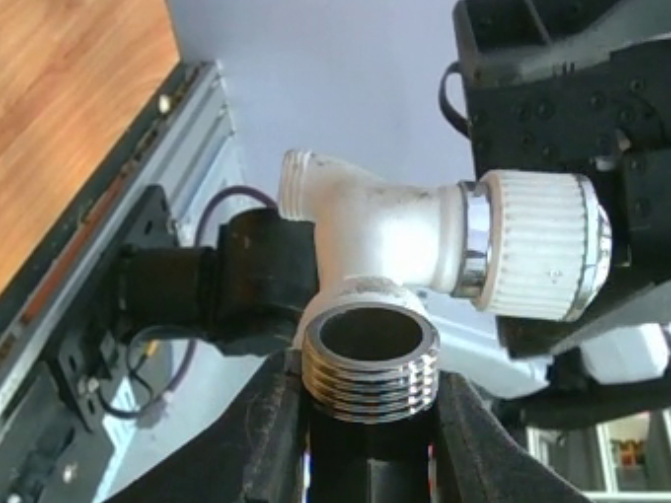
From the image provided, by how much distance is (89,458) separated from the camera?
52.8cm

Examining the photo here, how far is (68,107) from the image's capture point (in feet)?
1.754

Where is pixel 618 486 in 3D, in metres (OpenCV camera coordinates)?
(1.499, 1.241, 4.398)

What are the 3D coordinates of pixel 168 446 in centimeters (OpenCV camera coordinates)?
(-12.7, 15.0, 65.5)

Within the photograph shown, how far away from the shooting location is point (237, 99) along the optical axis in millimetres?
827

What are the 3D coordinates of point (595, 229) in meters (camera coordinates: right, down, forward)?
(0.081, -0.007, 0.261)

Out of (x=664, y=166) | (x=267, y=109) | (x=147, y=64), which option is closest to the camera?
(x=664, y=166)

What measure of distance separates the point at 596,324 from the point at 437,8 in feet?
1.774

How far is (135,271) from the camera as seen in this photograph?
0.564 metres

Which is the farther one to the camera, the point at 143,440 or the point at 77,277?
the point at 143,440

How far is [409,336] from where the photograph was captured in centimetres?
12.8

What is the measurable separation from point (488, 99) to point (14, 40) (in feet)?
0.984

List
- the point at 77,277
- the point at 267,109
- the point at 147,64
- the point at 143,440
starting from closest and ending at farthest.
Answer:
1. the point at 77,277
2. the point at 143,440
3. the point at 147,64
4. the point at 267,109

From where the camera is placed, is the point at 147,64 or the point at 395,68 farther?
the point at 395,68

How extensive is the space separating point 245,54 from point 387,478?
2.371 ft

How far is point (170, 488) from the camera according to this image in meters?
0.087

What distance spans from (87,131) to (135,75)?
0.313 feet

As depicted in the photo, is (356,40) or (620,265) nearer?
(620,265)

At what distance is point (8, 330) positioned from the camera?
465 millimetres

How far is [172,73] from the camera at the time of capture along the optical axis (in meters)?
0.742

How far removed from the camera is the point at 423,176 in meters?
0.842

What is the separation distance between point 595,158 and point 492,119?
0.131 ft

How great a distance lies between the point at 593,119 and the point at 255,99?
0.562 metres
